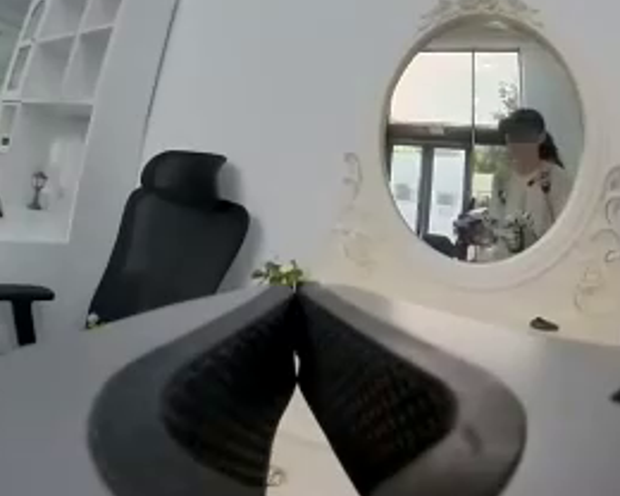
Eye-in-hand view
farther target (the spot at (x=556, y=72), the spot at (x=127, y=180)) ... the spot at (x=127, y=180)
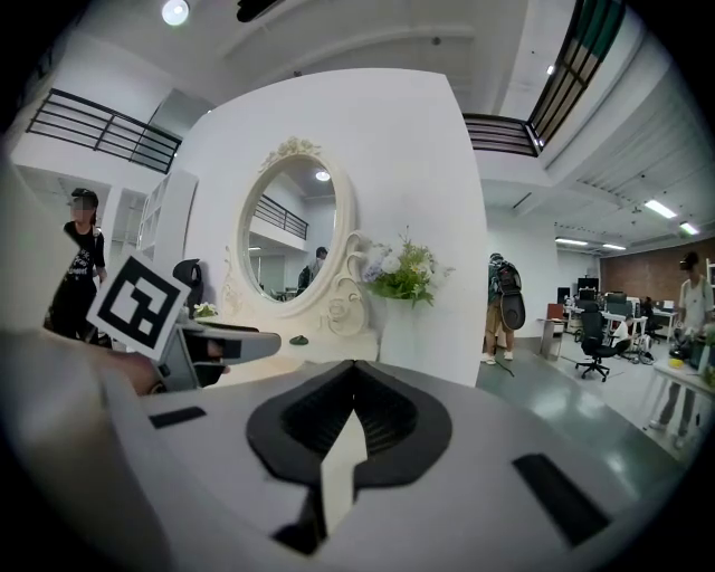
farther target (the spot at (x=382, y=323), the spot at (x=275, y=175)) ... the spot at (x=275, y=175)
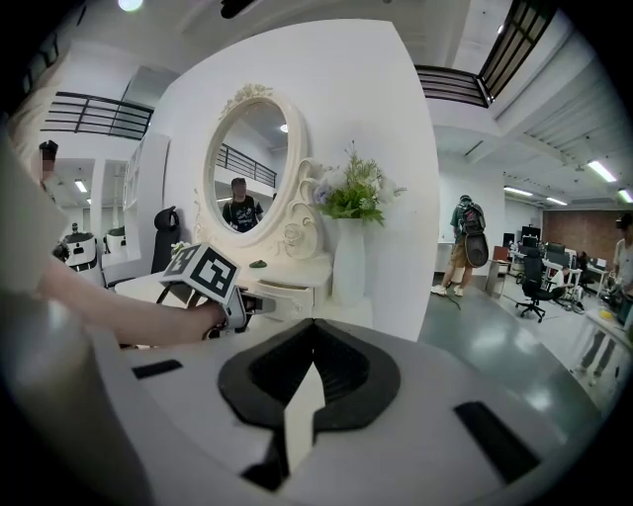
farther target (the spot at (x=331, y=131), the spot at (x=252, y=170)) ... the spot at (x=252, y=170)
